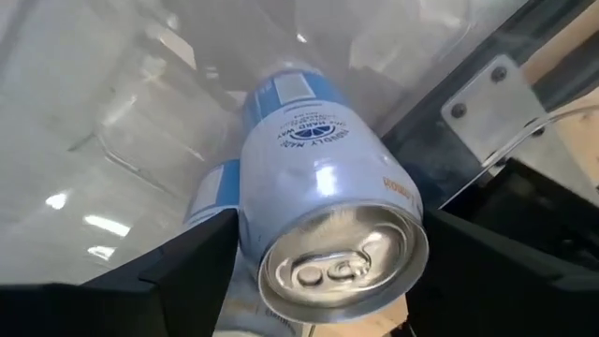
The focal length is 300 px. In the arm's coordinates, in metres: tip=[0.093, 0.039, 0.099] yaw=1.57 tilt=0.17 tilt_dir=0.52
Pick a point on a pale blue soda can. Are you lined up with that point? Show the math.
Pale blue soda can: pixel (322, 178)
Spot straight below the gripper: (332, 221)
Gap right in the image ≈ -0.006 m
Gap up in the image ≈ 0.024 m
Image right, in the arm's axes = (cos(yaw), sin(yaw)) = (cos(1.57), sin(1.57)) = (0.001, 1.000)
Image up, in the arm's axes = (-sin(yaw), cos(yaw)) = (-1.000, 0.001)
Move = gap right × image right + gap up × image up = -0.006 × (0.001, 1.000) + 0.024 × (-1.000, 0.001) = (-0.024, -0.006) m
New position = tip + move = (0.093, 0.039) + (-0.024, -0.006) = (0.069, 0.033) m
Distance to move = √((-0.024)² + (-0.006)²) = 0.025 m
Lined up (within 0.02 m)? 0.025 ≥ 0.02, so no
